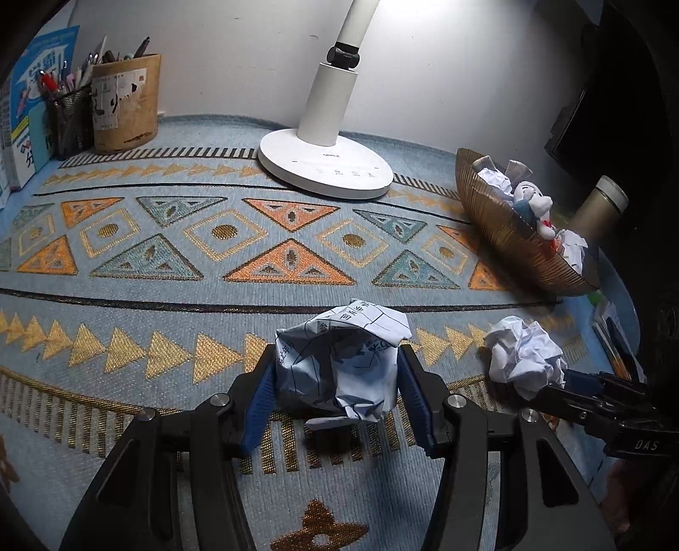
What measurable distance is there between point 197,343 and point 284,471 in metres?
0.08

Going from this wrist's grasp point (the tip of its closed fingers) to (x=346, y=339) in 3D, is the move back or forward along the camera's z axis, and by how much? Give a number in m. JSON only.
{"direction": "back", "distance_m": 0.032}

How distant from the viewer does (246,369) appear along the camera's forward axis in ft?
0.39

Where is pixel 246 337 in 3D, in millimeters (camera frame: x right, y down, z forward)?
(-48, 29, 130)

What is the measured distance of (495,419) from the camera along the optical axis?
66 mm

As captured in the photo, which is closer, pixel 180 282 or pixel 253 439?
pixel 253 439

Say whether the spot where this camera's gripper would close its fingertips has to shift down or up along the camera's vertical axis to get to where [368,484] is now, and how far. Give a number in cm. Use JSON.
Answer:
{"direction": "down", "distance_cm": 6.2}

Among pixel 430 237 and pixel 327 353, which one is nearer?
pixel 327 353

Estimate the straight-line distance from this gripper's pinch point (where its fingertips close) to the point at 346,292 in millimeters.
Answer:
49

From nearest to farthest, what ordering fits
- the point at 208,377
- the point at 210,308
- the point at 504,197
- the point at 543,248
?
the point at 208,377, the point at 210,308, the point at 543,248, the point at 504,197

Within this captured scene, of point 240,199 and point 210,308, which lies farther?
point 240,199

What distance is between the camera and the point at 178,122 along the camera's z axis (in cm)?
26.8

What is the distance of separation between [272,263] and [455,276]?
15.8 centimetres

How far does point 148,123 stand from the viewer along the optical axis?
0.21 meters

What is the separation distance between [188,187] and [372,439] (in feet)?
0.78

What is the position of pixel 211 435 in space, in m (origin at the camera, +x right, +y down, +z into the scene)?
(-0.035, 0.044, 0.059)

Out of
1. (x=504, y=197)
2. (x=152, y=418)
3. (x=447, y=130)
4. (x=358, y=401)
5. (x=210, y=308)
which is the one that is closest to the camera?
(x=152, y=418)

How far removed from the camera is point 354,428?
0.12 meters

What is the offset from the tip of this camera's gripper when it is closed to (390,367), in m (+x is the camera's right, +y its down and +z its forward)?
(0.023, 0.000, -0.029)

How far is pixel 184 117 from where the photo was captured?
0.882 ft

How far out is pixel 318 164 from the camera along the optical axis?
0.802ft

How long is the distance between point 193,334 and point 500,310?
0.25 m

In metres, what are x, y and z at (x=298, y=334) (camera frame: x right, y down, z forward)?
(-0.015, 0.020, 0.099)

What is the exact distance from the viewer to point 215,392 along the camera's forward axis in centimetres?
10.6

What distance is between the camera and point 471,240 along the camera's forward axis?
276mm

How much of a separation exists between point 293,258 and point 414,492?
0.16 meters

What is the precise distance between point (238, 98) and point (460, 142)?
369 millimetres
